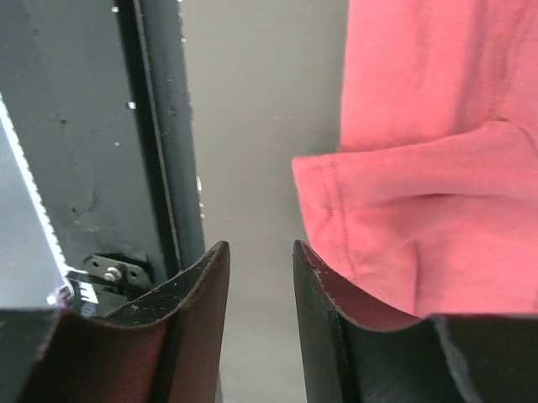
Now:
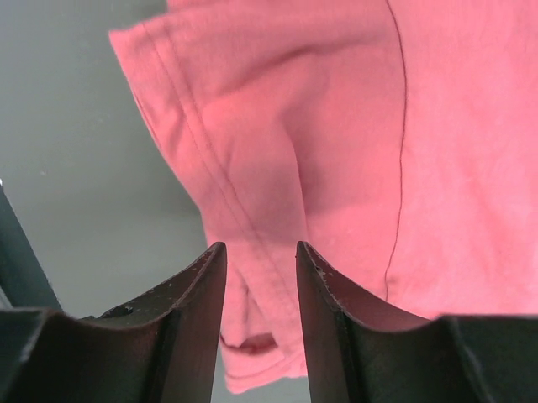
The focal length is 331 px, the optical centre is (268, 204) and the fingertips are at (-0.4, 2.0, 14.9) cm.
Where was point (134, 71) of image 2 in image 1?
[303, 183]
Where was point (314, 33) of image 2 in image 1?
[458, 186]
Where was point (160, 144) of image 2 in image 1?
[308, 232]
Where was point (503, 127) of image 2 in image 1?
out of view
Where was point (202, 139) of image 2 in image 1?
[340, 233]
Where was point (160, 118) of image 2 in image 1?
[313, 213]
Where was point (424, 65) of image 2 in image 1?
out of view
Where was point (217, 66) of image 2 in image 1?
[367, 189]
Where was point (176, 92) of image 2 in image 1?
[330, 200]
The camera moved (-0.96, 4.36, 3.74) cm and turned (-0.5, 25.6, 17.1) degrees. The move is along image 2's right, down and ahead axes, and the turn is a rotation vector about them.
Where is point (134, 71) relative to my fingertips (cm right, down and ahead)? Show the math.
Same point in image 1: (303, 183)
Lens distortion: small
With the camera's turn undone = (303, 183) rotated by (0.5, -25.6, -17.1) degrees = (144, 192)
Parallax in y = 192 - 71 = 121 px
Pixels from centre = 192 - 204 = -12 px
Depth = (focal length * move down - pixels from centre * move ahead) / parallax = (331 * 4.36 - (-12) * 3.74) / 121 = (1443.16 - (-44.88)) / 121 = 1488.04 / 121 = 12.3 cm
Right of the camera = (x - centre x) * depth / focal length = (134 - 268) * 12.3 / 331 = -5.0 cm
Down from the camera = (y - centre y) * depth / focal length = (71 - 204) * 12.3 / 331 = -4.9 cm
Offset = (right, down, depth) - fingertips = (-5.0, -4.9, 12.3) - (-0.4, 2.0, 14.9) = (-4.6, -6.9, -2.6) cm
Would the fingertips close on that exact spot? no
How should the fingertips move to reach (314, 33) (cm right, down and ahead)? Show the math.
Same point in image 1: (458, 186)
Lens distortion: small
With the camera's turn undone = (458, 186) rotated by (0.5, -25.6, -17.1) degrees = (283, 158)
Parallax in y = 158 - 33 = 125 px
Pixels from centre = 158 - 204 = -46 px
Depth = (focal length * move down - pixels from centre * move ahead) / parallax = (331 * 4.36 - (-46) * 3.74) / 125 = (1443.16 - (-172.04)) / 125 = 1615.2 / 125 = 12.9 cm
Right of the camera = (x - centre x) * depth / focal length = (314 - 268) * 12.9 / 331 = 1.8 cm
Down from the camera = (y - centre y) * depth / focal length = (33 - 204) * 12.9 / 331 = -6.7 cm
Offset = (right, down, depth) - fingertips = (1.8, -6.7, 12.9) - (-0.4, 2.0, 14.9) = (2.2, -8.7, -2.0) cm
Would the fingertips close on that exact spot? no
